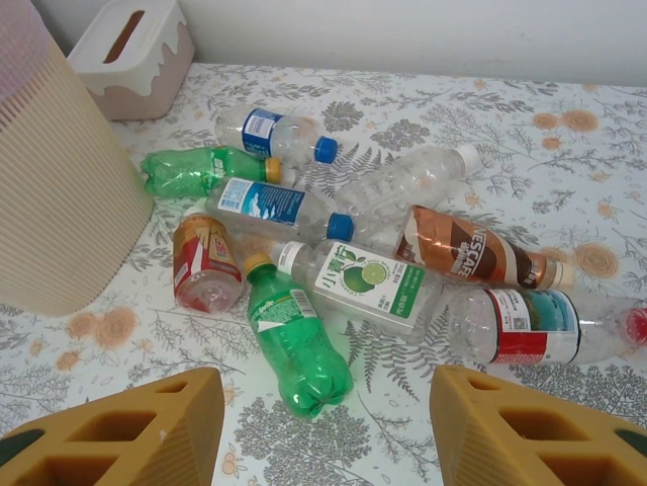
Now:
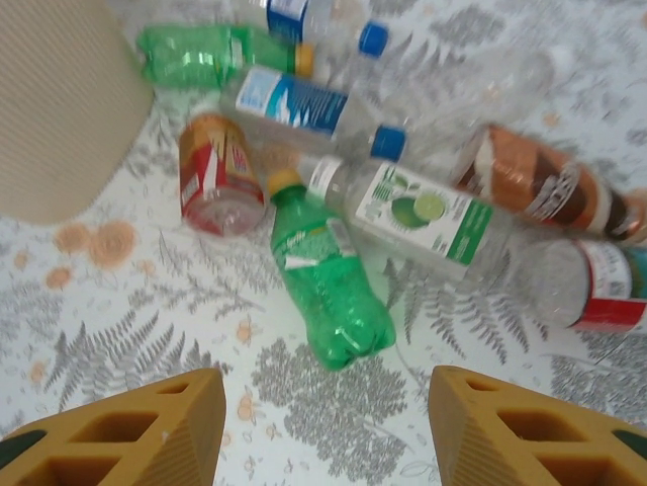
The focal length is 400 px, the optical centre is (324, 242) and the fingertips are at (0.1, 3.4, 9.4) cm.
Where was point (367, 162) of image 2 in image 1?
[324, 243]
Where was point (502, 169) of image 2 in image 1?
[426, 239]
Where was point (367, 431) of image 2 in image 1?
[337, 476]
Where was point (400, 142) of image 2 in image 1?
[349, 224]
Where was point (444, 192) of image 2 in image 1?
[385, 261]
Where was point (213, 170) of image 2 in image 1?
[199, 257]
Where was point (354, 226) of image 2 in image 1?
[316, 295]
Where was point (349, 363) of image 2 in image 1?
[316, 410]
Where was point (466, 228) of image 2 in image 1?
[404, 288]
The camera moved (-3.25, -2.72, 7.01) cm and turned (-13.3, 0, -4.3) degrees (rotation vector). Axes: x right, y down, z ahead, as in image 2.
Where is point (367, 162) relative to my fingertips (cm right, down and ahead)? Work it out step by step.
Match in image 1: (324, 243)
Lens distortion: small
Without the rotation = (324, 243) rotated by (13.3, 0, 4.3) degrees = (327, 149)
Shift in x = 327 - 367 = -40 px
Pixels from centre = 327 - 324 = 3 px
Depth = (focal length · move right - pixels from centre · move ahead) / shift = (400 · (-3.25) - 3 · 7.01) / (-40) = (-1300 - 21.03) / (-40) = -1321.03 / (-40) = 33.0 cm
Right of the camera = (x - centre x) · depth / focal length = (367 - 324) · 33.0 / 400 = 3.5 cm
Down from the camera = (y - centre y) · depth / focal length = (162 - 242) · 33.0 / 400 = -6.6 cm
Offset = (right, down, depth) - fingertips = (3.5, -6.6, 33.0) - (0.1, 3.4, 9.4) = (3.4, -10.0, 23.6) cm
Between the fingers? no
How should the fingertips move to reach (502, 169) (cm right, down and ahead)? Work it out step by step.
Match in image 1: (426, 239)
Lens distortion: small
Without the rotation = (426, 239) rotated by (13.3, 0, 4.3) degrees = (432, 152)
Shift in x = 432 - 502 = -70 px
Pixels from centre = 432 - 324 = 108 px
Depth = (focal length · move right - pixels from centre · move ahead) / shift = (400 · (-3.25) - 108 · 7.01) / (-70) = (-1300 - 757.08) / (-70) = -2057.08 / (-70) = 29.4 cm
Right of the camera = (x - centre x) · depth / focal length = (502 - 324) · 29.4 / 400 = 13.1 cm
Down from the camera = (y - centre y) · depth / focal length = (169 - 242) · 29.4 / 400 = -5.4 cm
Offset = (right, down, depth) - fingertips = (13.1, -5.4, 29.4) - (0.1, 3.4, 9.4) = (13.0, -8.8, 20.0) cm
Between the fingers? no
